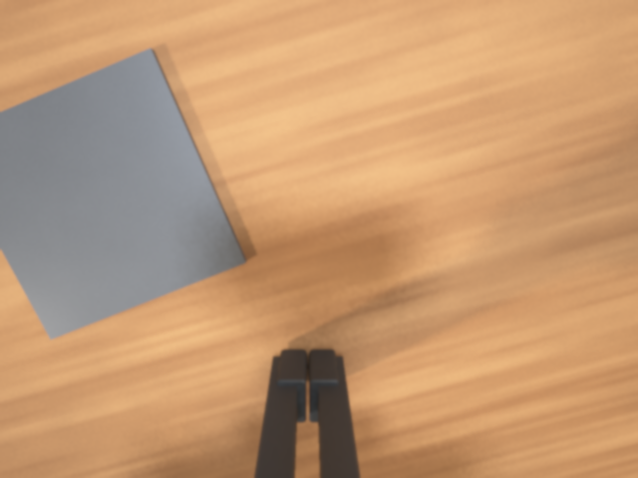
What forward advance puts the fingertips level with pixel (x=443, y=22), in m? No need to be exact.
0.01 meters

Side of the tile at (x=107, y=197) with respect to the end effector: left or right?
Left

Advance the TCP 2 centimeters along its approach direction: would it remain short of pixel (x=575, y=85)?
No

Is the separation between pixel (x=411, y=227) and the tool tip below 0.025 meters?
No

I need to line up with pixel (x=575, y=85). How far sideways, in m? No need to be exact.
Right by 0.07 meters

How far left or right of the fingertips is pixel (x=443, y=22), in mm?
Right by 37 millimeters

